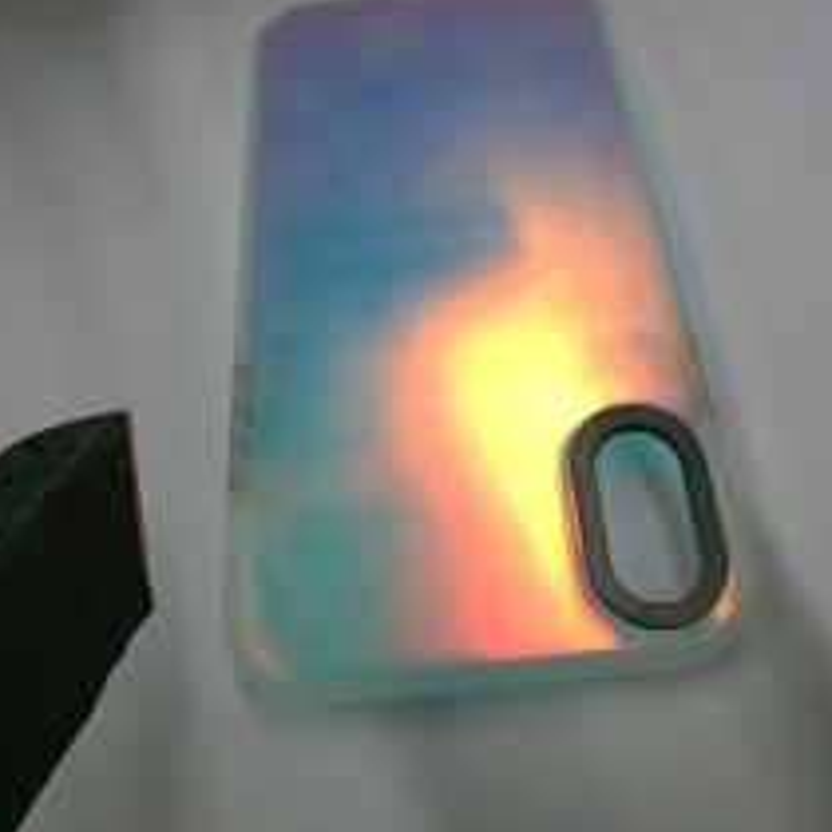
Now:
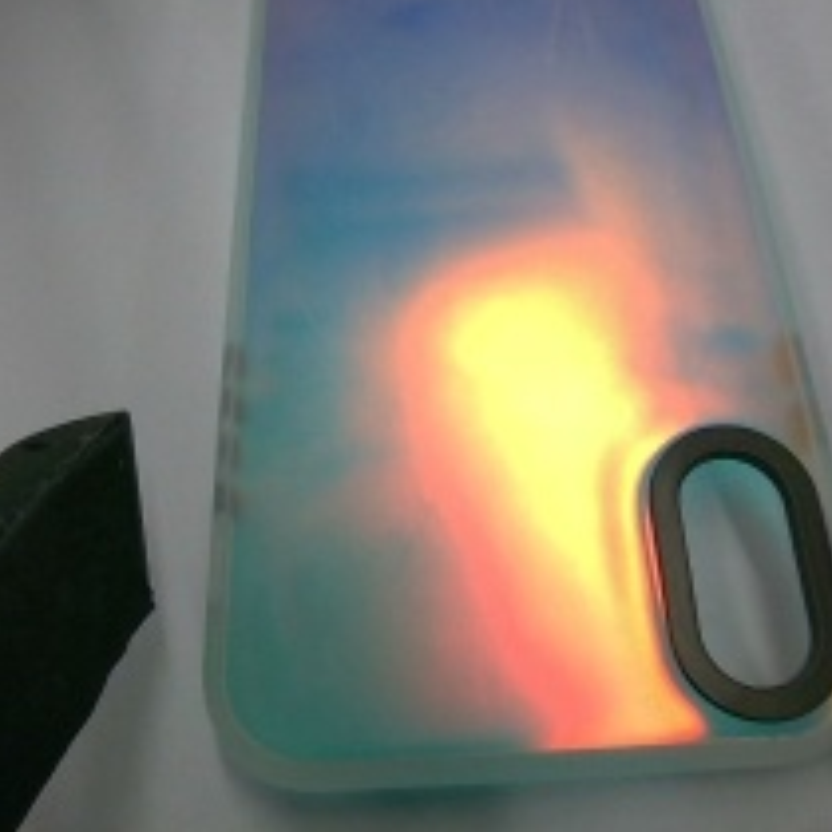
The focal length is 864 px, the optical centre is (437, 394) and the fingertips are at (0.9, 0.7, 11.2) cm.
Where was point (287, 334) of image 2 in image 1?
[284, 352]
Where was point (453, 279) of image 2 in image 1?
[418, 303]
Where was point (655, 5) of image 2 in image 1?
[578, 77]
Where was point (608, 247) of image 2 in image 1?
[541, 273]
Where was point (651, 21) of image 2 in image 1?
[574, 90]
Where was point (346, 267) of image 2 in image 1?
[331, 297]
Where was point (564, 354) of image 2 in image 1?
[505, 357]
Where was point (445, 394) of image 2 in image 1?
[411, 392]
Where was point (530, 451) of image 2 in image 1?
[479, 434]
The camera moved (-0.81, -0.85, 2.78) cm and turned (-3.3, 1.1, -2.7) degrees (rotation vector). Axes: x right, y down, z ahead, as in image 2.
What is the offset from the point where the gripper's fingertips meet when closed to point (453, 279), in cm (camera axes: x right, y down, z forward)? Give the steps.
Same point in image 1: (418, 303)
Lens distortion: small
With the camera's turn undone = (418, 303) rotated by (3.3, -1.1, 2.7) degrees = (407, 251)
Parallax in x = 407 - 453 = -46 px
Pixels from centre = 407 - 437 = -30 px
Depth = (focal length · move right - pixels from centre · move ahead) / parallax = (864 · (-0.81) - (-30) · 2.78) / (-46) = (-699.84 - (-83.4)) / (-46) = -616.44 / (-46) = 13.4 cm
Right of the camera = (x - centre x) · depth / focal length = (453 - 437) · 13.4 / 864 = 0.2 cm
Down from the camera = (y - centre y) · depth / focal length = (279 - 394) · 13.4 / 864 = -1.8 cm
From the fingertips = (right, down, depth) - fingertips = (0.2, -1.8, 13.4) - (0.9, 0.7, 11.2) = (-0.7, -2.5, 2.2) cm
If I closed now, would that point be between the fingertips? no
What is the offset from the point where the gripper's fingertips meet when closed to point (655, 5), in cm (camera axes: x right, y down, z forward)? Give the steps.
Same point in image 1: (578, 77)
Lens distortion: small
With the camera's turn undone = (578, 77) rotated by (3.3, -1.1, 2.7) degrees = (580, 27)
Parallax in x = 580 - 655 = -75 px
Pixels from centre = 580 - 437 = 143 px
Depth = (focal length · move right - pixels from centre · move ahead) / parallax = (864 · (-0.81) - 143 · 2.78) / (-75) = (-699.84 - 397.54) / (-75) = -1097.38 / (-75) = 14.6 cm
Right of the camera = (x - centre x) · depth / focal length = (655 - 437) · 14.6 / 864 = 3.7 cm
Down from the camera = (y - centre y) · depth / focal length = (5 - 394) · 14.6 / 864 = -6.6 cm
From the fingertips = (right, down, depth) - fingertips = (3.7, -6.6, 14.6) - (0.9, 0.7, 11.2) = (2.8, -7.3, 3.4) cm
If I closed now, would that point be between the fingertips? no
